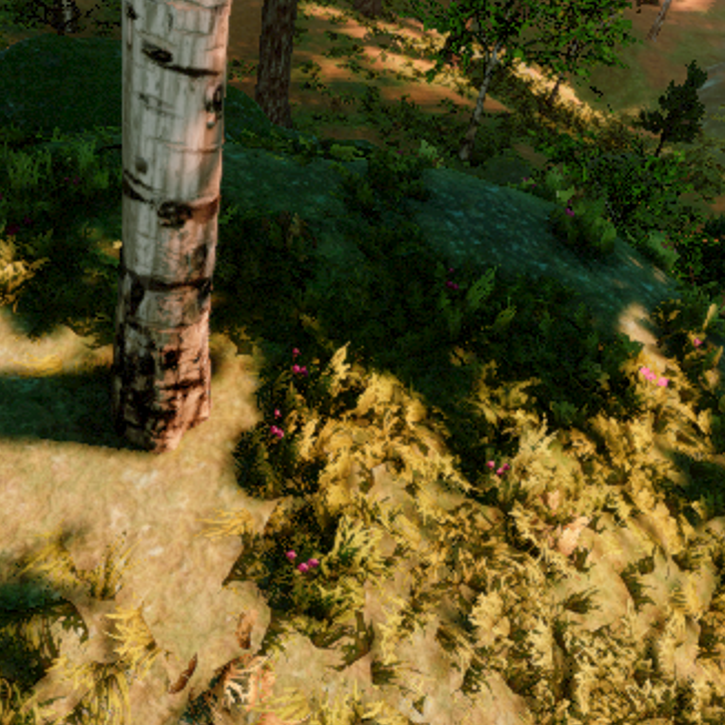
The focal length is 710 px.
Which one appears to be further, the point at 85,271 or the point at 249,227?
the point at 249,227

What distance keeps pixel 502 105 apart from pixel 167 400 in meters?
25.7

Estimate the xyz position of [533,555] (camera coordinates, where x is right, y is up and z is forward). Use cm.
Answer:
(102, -110, 431)

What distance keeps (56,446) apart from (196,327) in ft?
3.60

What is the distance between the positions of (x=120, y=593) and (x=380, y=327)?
7.65ft

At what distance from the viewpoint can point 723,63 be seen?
1446 inches

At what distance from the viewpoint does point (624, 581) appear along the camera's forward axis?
4376 mm

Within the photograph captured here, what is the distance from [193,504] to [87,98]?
6.65 meters

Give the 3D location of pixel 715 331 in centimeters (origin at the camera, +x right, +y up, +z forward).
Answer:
(343, 32, 663)

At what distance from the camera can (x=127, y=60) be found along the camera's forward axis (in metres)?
2.61

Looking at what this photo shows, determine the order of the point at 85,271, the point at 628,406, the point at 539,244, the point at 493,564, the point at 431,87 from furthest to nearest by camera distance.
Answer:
the point at 431,87
the point at 539,244
the point at 628,406
the point at 85,271
the point at 493,564

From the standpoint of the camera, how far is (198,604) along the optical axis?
373 cm

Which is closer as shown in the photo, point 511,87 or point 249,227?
point 249,227

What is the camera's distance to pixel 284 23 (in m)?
18.9

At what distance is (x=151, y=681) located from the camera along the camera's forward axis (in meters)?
3.50

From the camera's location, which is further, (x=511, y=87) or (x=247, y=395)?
(x=511, y=87)

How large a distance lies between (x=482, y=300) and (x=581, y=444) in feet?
3.95

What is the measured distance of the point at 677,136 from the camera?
21.5 m

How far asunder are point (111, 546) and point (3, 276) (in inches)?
73.8

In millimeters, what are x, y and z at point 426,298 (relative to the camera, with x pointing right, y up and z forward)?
(499, 511, 5302)

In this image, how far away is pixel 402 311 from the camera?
5.24m

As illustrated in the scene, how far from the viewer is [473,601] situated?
160 inches

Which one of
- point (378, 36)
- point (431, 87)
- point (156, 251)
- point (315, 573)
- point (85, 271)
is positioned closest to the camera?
point (156, 251)
